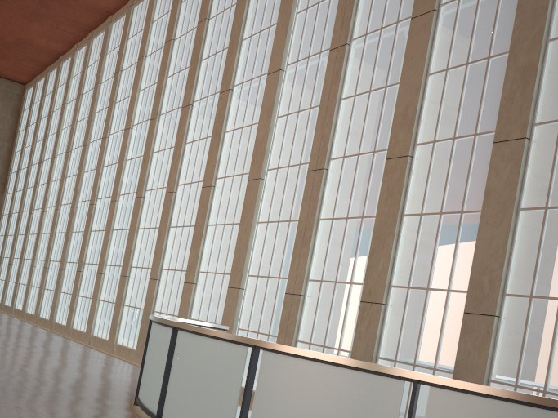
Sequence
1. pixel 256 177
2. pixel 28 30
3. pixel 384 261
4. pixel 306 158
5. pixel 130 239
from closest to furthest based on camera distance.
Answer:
pixel 384 261
pixel 306 158
pixel 256 177
pixel 130 239
pixel 28 30

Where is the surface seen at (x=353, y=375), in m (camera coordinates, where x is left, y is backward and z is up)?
(-0.87, -8.29, -1.93)

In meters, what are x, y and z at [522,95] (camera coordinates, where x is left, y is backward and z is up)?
(-4.77, -14.84, 2.21)

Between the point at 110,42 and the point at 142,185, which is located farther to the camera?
the point at 110,42

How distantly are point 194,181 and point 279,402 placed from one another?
19009 mm

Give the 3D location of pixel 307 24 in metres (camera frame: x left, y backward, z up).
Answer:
(-0.85, -22.95, 5.59)

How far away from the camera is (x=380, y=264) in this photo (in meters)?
17.1

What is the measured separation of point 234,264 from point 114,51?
21.1m

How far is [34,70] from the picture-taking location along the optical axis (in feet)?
178

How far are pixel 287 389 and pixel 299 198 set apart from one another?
1240cm

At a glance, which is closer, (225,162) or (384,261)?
(384,261)

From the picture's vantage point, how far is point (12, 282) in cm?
4900

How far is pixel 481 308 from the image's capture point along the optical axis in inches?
560

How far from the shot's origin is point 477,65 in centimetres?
1632

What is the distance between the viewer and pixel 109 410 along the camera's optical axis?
12.3 meters

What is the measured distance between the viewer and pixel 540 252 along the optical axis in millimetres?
13623

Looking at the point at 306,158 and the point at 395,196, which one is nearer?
the point at 395,196

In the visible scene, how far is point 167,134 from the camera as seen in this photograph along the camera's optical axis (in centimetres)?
3059

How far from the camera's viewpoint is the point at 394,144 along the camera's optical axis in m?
17.8

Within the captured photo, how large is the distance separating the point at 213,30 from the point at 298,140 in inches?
363

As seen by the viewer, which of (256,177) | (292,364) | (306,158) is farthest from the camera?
(256,177)

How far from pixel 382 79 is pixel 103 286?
19158mm

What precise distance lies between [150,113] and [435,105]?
1849 centimetres
